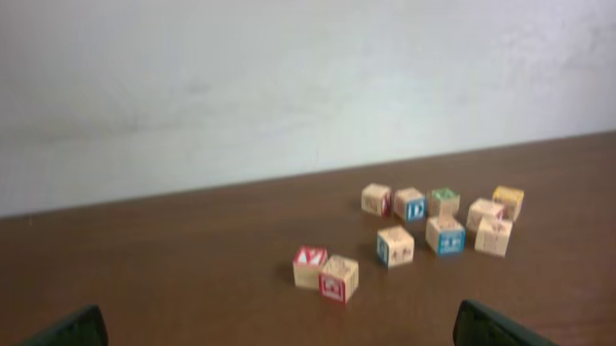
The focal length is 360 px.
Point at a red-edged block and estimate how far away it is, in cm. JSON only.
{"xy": [311, 256], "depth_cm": 37.6}
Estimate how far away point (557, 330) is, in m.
0.302
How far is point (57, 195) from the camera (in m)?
0.613
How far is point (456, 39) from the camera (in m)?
0.578
